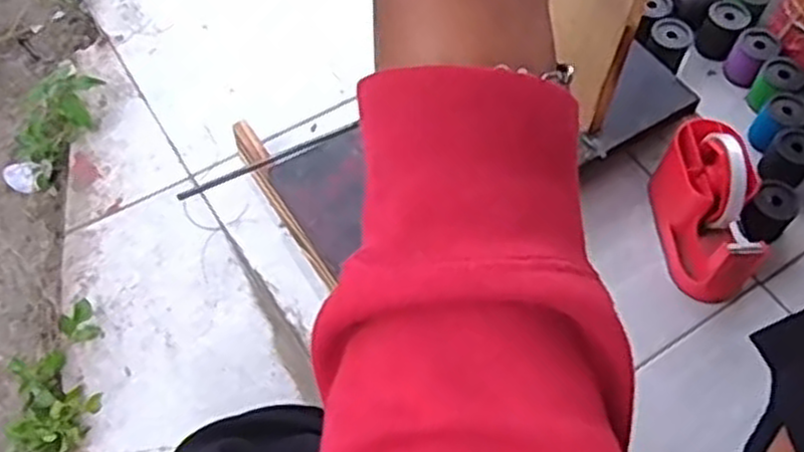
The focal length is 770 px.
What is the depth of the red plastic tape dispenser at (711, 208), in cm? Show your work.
Edges: (686, 119), (731, 299)
Actual size ≈ 17.0 cm
Size in the image = √((731 − 686)² + (299 − 119)²) = 186 px
Distance from the camera = focal length × actual size / size in the image = 770 × 17.0 / 186 = 70.4 cm
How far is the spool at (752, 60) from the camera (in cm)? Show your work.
Edges: (769, 33), (727, 80)
Actual size ≈ 6.9 cm
Size in the image = √((769 − 727)² + (80 − 33)²) = 63 px
Distance from the camera = focal length × actual size / size in the image = 770 × 6.9 / 63 = 84.3 cm
